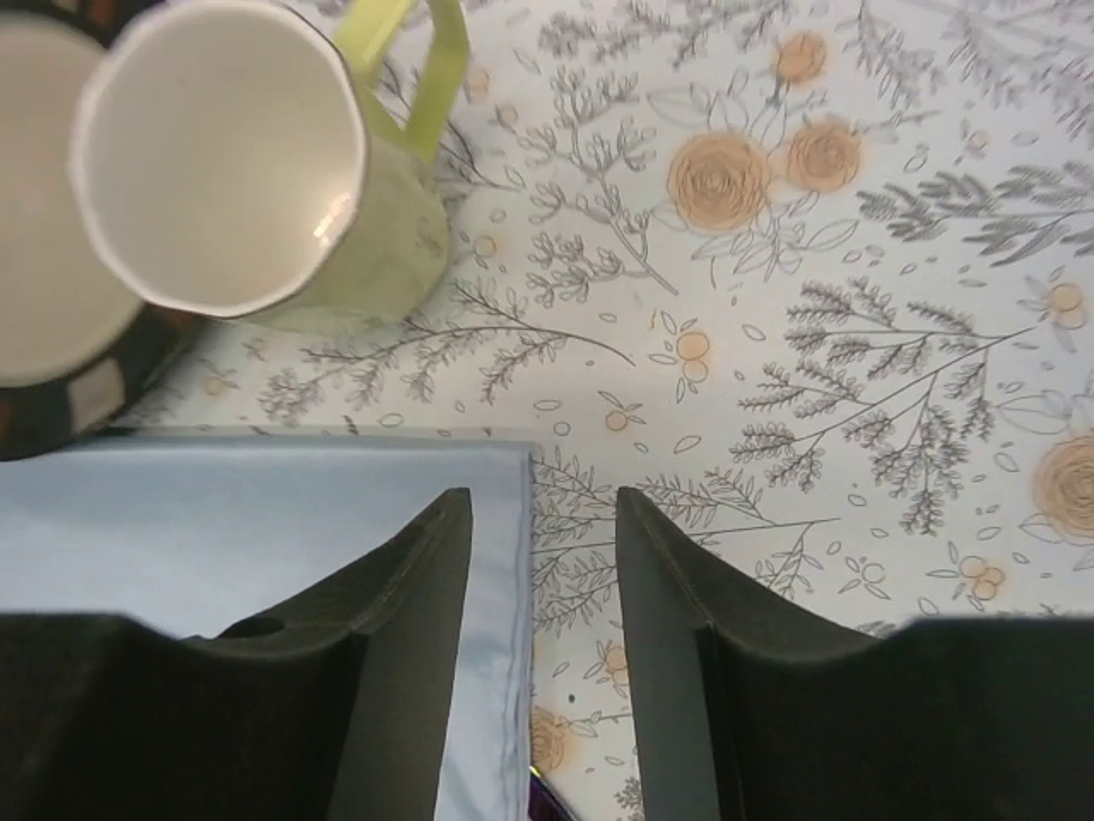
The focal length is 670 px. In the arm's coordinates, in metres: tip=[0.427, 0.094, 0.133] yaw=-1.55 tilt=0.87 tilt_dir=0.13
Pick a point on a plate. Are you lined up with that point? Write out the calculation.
Plate: at (86, 346)
Where the gripper would land if lowered vertically: (586, 461)
Gap right in the image ≈ -0.215 m
Gap up in the image ≈ 0.048 m
Image right, in the arm's axes = (cos(yaw), sin(yaw)) = (cos(-1.55), sin(-1.55)) = (0.021, -1.000)
Image up, in the arm's axes = (-sin(yaw), cos(yaw)) = (1.000, 0.021)
Move = gap right * image right + gap up * image up = -0.215 * (0.021, -1.000) + 0.048 * (1.000, 0.021) = (0.043, 0.216) m
Target = tip + move = (0.427, 0.094) + (0.043, 0.216) = (0.470, 0.310) m
Length of the move = sqrt(0.043^2 + 0.216^2) = 0.220 m
Lined up (within 0.02 m)? 0.220 >= 0.02, so no
